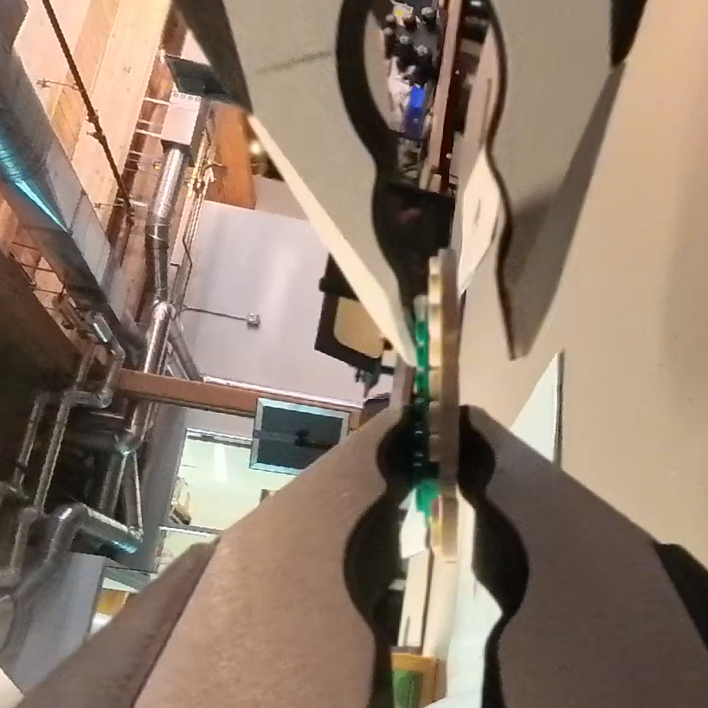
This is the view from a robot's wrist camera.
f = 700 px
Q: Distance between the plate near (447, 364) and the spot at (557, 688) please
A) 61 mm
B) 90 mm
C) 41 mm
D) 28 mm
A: A
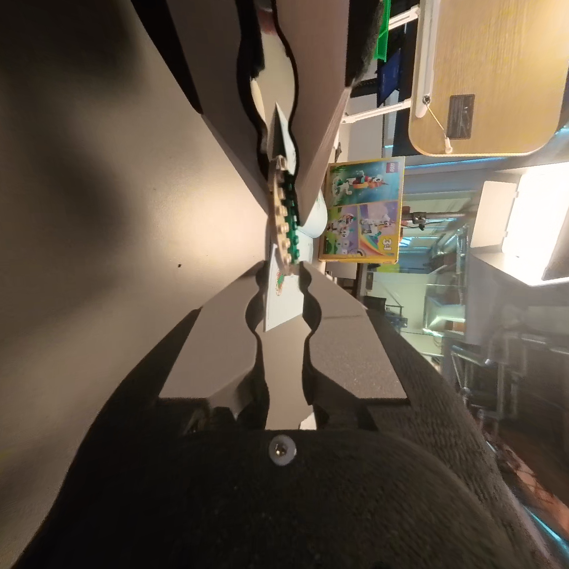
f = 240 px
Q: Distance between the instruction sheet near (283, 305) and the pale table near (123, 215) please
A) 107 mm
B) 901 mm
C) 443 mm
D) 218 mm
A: D
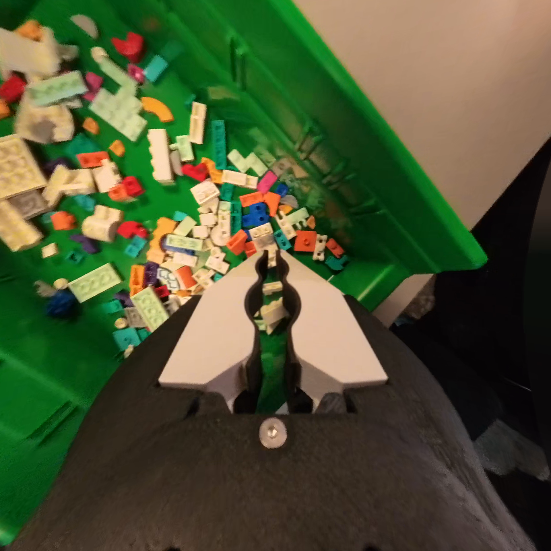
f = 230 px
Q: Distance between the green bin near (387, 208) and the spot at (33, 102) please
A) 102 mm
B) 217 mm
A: B
